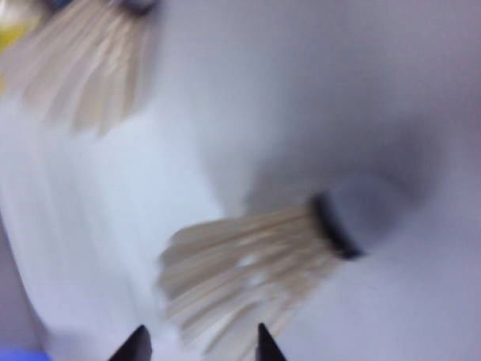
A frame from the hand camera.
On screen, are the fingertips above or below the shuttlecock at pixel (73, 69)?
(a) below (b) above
a
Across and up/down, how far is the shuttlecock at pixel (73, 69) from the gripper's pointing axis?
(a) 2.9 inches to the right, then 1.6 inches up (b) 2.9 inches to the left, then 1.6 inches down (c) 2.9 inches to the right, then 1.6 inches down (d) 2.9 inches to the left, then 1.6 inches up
d
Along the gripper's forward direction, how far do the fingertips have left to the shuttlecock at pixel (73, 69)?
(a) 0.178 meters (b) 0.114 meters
b
